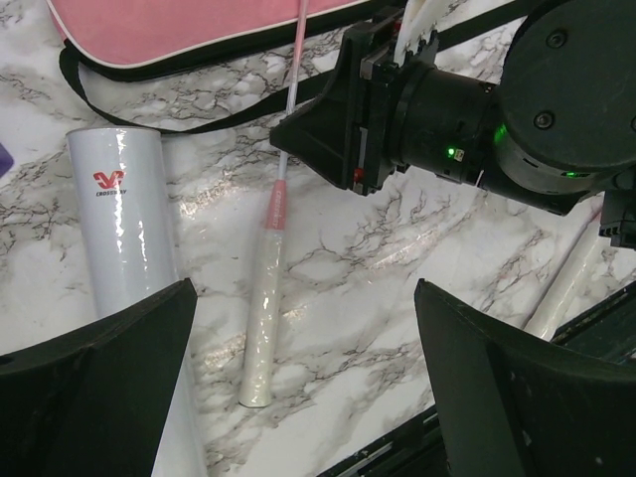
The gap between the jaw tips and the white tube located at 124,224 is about 8 inches.
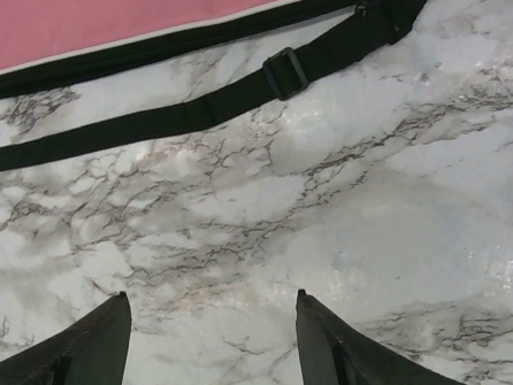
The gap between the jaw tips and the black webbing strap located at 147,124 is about 7 inches.
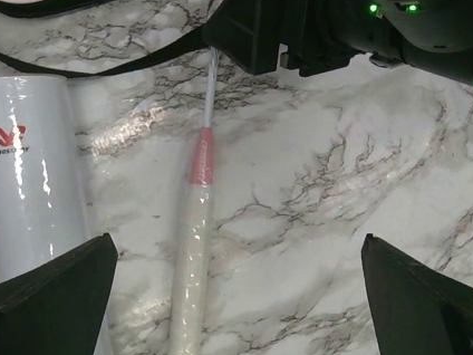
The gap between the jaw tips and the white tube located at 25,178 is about 8 inches.
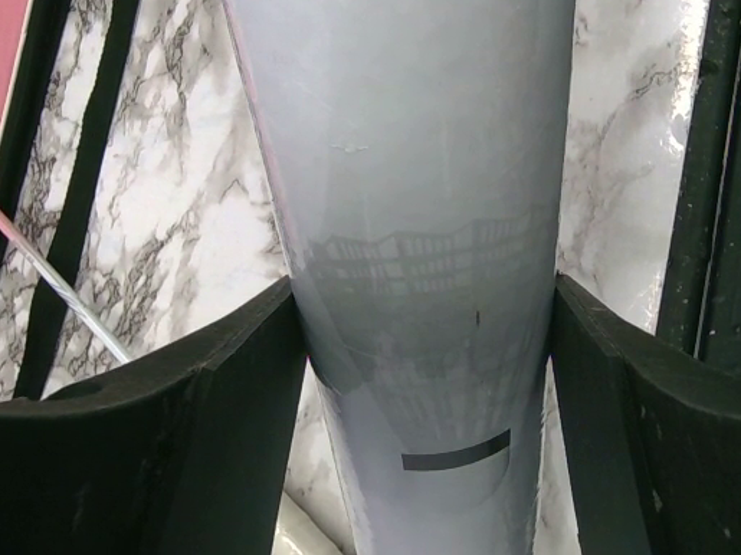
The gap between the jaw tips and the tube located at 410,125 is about 3 inches.
